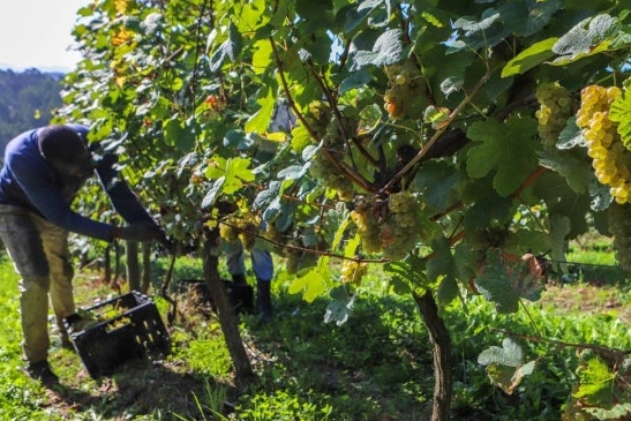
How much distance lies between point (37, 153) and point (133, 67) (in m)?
1.42

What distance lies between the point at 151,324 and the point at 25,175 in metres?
1.34

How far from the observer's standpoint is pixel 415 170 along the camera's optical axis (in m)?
1.27

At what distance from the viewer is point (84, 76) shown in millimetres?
4287

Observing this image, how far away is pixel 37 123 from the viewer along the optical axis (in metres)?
81.5

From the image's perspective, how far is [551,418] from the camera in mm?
2613

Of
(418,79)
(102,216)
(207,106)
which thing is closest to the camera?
(418,79)

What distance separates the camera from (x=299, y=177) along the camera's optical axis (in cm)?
129

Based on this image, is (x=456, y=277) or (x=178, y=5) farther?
(x=178, y=5)

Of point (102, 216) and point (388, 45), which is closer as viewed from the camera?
point (388, 45)

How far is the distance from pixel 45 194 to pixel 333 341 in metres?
2.26

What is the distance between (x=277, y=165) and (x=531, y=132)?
0.99m

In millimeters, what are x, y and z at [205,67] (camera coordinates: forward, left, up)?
(2373, 487, 640)

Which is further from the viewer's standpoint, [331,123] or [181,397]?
[181,397]

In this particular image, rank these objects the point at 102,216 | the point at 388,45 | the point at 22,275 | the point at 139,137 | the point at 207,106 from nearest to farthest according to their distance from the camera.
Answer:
the point at 388,45, the point at 207,106, the point at 139,137, the point at 22,275, the point at 102,216

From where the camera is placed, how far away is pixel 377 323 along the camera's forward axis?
4015mm

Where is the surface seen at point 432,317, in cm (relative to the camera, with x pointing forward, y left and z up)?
(168, -38, -35)

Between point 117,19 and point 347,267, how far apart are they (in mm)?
2305

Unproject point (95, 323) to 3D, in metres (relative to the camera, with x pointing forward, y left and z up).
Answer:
(4.09, 1.67, -0.86)

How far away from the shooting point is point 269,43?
120cm

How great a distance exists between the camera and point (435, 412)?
5.77 feet

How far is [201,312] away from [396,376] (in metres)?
2.04

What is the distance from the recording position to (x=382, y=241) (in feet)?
3.79
